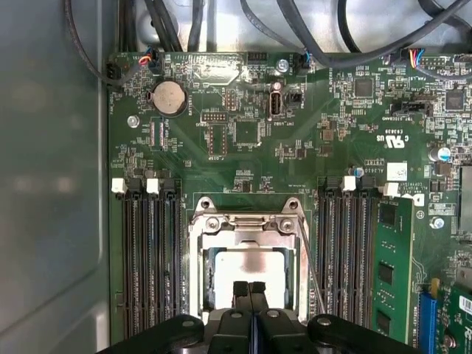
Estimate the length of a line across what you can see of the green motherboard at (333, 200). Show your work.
Physical size ~ 22.6 cm
Opposite edges: (110, 197), (464, 203)
Apparent size = sqrt((464 - 110)**2 + (203 - 197)**2) = 354 px
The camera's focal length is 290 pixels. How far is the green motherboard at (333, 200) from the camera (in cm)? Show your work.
Distance from the camera = focal length * physical size / apparent size = 290 * 22.6 / 354 = 18.5 cm
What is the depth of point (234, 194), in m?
0.187
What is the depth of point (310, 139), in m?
0.185
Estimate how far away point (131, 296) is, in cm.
18.8
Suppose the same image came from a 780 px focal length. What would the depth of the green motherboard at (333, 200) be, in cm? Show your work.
Distance from the camera = focal length * physical size / apparent size = 780 * 22.6 / 354 = 49.8 cm
